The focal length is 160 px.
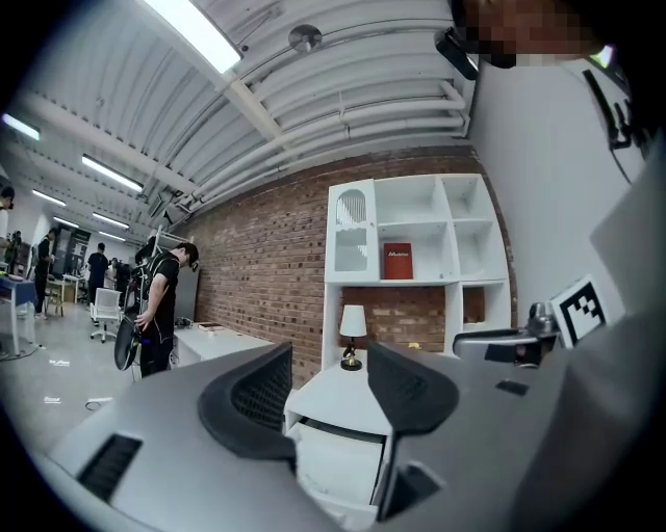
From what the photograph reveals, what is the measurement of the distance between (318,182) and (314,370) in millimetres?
1738

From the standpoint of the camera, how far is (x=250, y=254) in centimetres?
163.6

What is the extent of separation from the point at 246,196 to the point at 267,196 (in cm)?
47.9

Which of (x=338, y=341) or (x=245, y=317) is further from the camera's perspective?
(x=245, y=317)

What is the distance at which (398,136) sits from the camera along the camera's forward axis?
3.704ft

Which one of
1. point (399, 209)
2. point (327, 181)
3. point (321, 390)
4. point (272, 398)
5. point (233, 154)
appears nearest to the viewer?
point (272, 398)

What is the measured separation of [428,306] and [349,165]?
1439mm

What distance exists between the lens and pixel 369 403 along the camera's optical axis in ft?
1.638

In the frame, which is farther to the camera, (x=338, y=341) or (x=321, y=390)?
(x=338, y=341)

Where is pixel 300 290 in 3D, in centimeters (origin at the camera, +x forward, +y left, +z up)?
(131.1, 26.4, -22.5)

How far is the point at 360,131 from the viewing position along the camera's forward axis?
43.63 inches

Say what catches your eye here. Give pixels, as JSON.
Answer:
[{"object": "drawer", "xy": [335, 458]}]

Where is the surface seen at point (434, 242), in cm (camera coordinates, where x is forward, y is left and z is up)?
(93.7, -68.6, 14.3)

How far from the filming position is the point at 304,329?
1225 mm

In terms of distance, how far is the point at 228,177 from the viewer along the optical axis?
1.792m

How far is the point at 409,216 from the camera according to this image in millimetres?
1036

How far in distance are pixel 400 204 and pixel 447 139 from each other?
101.1 centimetres

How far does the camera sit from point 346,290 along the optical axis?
1.164m
